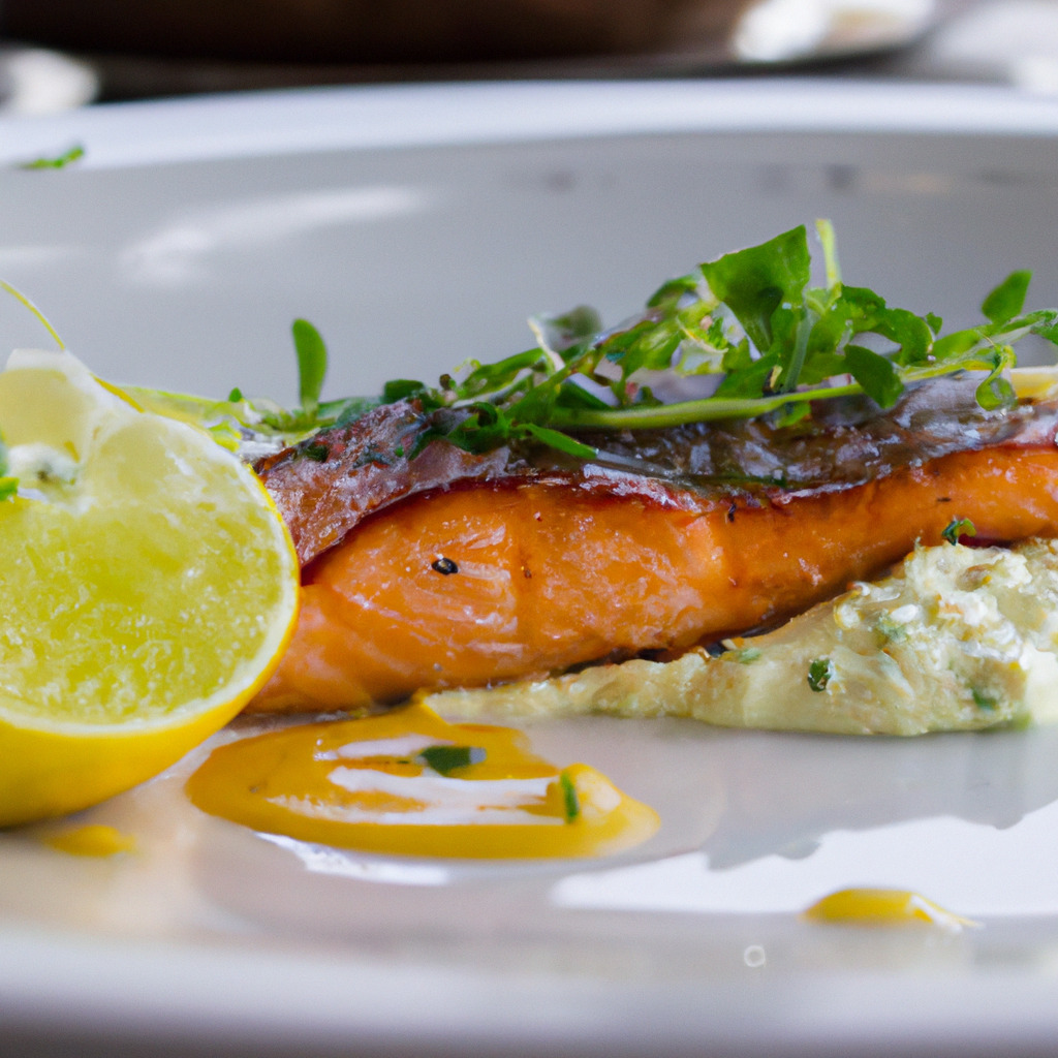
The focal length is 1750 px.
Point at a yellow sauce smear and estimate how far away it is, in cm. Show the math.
Location: (419, 789)
Edges: (200, 770), (657, 818)
Apparent span = sqrt((657 - 200)^2 + (818 - 770)^2) = 460 px
True span ≈ 5.1 cm
Depth = focal length * true span / apparent span = 1750 * 5.1 / 460 = 19.4 cm
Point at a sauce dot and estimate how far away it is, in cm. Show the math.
Location: (882, 910)
Edges: (808, 908), (973, 923)
Apparent span = sqrt((973 - 808)^2 + (923 - 908)^2) = 166 px
True span ≈ 1.7 cm
Depth = focal length * true span / apparent span = 1750 * 1.7 / 166 = 17.9 cm
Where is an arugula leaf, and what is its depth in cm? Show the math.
Location: (761, 280)
Edges: (733, 311), (806, 235)
Apparent span = sqrt((806 - 733)^2 + (311 - 235)^2) = 105 px
True span ≈ 1.3 cm
Depth = focal length * true span / apparent span = 1750 * 1.3 / 105 = 21.7 cm
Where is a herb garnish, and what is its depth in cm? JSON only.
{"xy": [449, 757], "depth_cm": 20.2}
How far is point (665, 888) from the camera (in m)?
0.18
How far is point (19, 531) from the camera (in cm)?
18.2
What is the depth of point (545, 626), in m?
0.22
